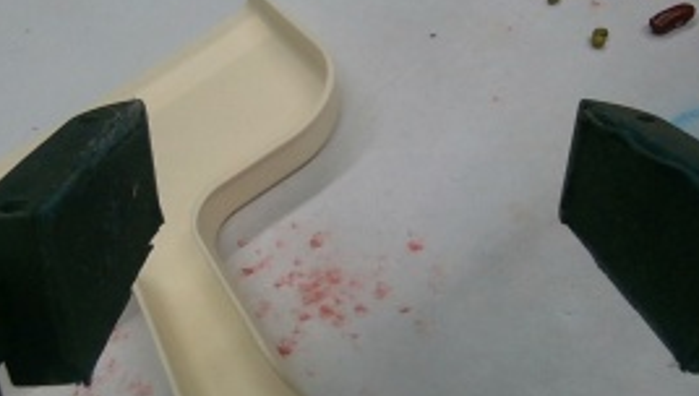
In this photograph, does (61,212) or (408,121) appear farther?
(408,121)

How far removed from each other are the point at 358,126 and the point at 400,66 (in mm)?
33

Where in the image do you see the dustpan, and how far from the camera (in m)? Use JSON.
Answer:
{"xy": [223, 144], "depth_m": 0.221}

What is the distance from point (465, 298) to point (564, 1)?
5.22 inches

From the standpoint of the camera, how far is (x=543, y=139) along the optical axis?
191 millimetres

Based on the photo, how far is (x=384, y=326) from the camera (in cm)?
16.8

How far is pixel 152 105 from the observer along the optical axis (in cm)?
24.3

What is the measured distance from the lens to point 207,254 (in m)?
0.174

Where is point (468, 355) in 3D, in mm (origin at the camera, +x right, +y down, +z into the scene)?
(32, 43, 158)

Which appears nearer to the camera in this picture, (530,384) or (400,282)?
(530,384)

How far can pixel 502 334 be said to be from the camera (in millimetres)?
159

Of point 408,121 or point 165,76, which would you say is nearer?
point 408,121

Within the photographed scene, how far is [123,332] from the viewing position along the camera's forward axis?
185 mm

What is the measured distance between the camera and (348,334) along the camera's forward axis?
0.169 meters

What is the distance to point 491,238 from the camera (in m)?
0.176

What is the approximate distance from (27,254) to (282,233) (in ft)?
0.407

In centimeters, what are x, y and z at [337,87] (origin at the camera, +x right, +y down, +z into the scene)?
(-0.5, -4.5, 22.6)

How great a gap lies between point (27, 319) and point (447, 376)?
112 mm
